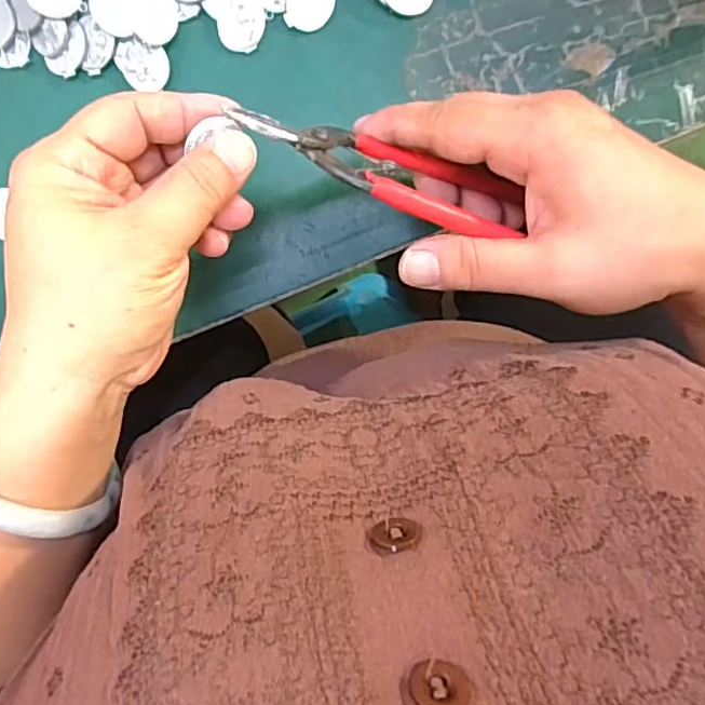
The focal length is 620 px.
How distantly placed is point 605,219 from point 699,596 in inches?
4.47

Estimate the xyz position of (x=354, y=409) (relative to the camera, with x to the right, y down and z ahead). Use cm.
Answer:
(0.0, 1.9, 21.5)

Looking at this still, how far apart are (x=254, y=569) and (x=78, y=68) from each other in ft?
0.796

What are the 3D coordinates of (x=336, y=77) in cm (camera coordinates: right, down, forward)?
(-0.8, -13.1, 28.8)

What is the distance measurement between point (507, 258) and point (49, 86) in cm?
22.5

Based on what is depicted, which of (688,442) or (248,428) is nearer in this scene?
(688,442)

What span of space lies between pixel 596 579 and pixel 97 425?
0.159 meters

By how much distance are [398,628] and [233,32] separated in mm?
258

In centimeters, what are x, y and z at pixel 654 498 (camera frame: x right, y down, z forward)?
(7.3, 3.5, 16.3)

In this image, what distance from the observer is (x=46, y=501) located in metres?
0.207

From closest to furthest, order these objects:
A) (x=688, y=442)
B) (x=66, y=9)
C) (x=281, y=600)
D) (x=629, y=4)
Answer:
(x=281, y=600) → (x=688, y=442) → (x=66, y=9) → (x=629, y=4)

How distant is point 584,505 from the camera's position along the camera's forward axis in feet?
0.547

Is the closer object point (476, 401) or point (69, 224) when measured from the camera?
point (69, 224)

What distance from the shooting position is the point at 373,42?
0.945ft

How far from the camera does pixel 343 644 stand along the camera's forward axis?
5.67 inches

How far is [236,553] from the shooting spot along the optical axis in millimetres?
161

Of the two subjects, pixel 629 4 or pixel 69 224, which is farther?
pixel 629 4

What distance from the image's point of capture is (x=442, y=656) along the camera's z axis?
0.480 ft

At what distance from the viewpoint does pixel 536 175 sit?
0.216 m

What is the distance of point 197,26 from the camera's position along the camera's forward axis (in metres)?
0.278

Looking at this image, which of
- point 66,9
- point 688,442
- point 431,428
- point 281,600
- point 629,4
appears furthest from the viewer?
point 629,4

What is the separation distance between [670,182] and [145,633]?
207mm

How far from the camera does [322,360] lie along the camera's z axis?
1.139 feet
